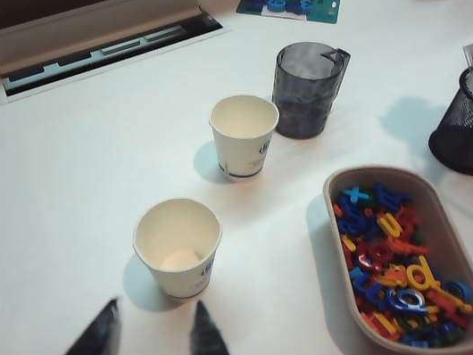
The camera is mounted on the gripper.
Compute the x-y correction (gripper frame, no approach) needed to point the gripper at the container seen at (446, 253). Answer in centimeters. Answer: 23.8 right, 18.2 down
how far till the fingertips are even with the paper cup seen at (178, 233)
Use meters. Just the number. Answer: 0.244
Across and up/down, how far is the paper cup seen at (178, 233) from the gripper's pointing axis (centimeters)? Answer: 0.9 left, 17.9 down
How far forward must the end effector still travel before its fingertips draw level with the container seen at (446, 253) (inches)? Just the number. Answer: 8.7
